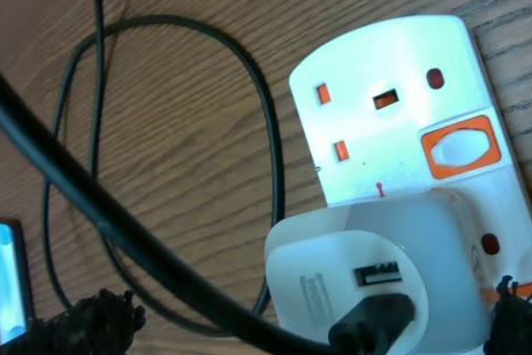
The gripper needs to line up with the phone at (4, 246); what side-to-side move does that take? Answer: left: 0.300 meters
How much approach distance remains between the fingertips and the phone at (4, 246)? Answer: 0.222 meters
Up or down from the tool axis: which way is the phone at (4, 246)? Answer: down
